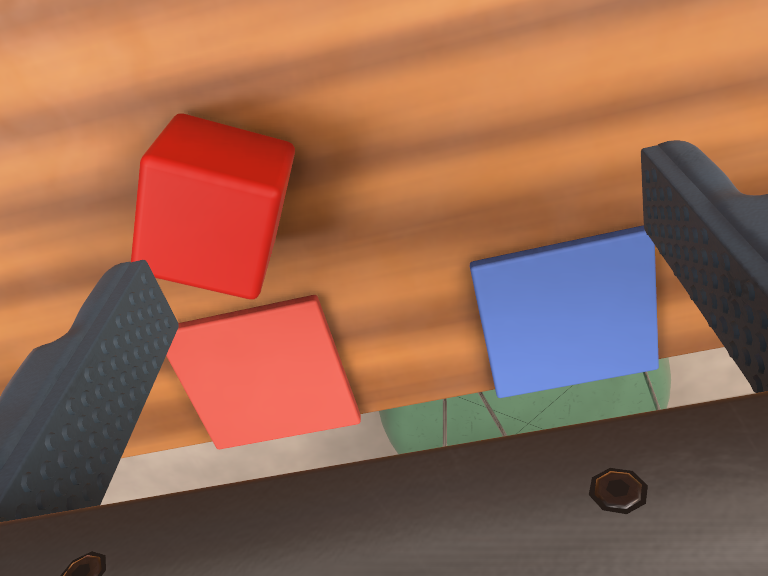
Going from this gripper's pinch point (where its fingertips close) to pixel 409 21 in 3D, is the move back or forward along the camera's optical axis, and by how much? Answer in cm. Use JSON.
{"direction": "forward", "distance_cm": 12.5}

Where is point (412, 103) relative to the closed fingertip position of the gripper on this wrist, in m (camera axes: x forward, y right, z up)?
(0.144, 0.011, 0.071)

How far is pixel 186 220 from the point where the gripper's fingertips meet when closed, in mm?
140

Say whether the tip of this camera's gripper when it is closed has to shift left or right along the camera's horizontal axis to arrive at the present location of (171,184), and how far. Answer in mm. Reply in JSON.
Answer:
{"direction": "left", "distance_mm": 83}

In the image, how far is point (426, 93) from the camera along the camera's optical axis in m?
0.294

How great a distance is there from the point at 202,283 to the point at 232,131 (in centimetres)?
6.8

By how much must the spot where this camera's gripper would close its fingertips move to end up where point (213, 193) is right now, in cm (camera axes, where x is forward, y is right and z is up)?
(10.7, -6.8, 2.6)

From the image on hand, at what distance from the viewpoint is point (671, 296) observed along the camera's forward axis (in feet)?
1.155

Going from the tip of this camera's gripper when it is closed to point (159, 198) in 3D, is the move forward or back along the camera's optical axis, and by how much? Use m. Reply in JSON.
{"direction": "forward", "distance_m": 0.108}

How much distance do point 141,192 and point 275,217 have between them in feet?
0.171

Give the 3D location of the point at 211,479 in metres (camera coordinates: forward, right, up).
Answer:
(1.568, -0.403, -0.448)

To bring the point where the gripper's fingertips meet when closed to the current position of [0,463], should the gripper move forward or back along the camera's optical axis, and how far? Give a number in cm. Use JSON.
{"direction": "back", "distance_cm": 5.0}

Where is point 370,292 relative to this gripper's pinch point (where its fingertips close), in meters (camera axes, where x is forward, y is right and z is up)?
(0.198, -0.009, -0.012)

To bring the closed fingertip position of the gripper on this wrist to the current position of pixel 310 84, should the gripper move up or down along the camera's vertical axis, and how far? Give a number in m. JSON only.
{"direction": "up", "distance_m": 0.078}

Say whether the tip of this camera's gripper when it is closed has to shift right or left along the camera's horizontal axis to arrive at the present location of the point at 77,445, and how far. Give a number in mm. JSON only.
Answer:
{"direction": "left", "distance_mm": 54}

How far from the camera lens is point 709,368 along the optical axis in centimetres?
138.7

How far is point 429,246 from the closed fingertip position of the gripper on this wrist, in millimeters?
185

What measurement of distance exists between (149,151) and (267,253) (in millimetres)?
60

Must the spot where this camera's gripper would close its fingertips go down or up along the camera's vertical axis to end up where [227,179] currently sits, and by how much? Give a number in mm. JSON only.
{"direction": "up", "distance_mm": 32}

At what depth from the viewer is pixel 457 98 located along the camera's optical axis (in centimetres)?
29.5
